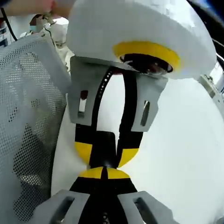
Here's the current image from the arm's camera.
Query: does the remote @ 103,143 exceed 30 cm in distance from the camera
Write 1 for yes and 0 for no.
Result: 0
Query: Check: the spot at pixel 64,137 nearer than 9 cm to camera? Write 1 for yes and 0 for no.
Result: 0
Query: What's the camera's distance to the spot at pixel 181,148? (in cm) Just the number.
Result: 18.2
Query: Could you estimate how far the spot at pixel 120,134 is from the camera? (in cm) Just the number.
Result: 12.6
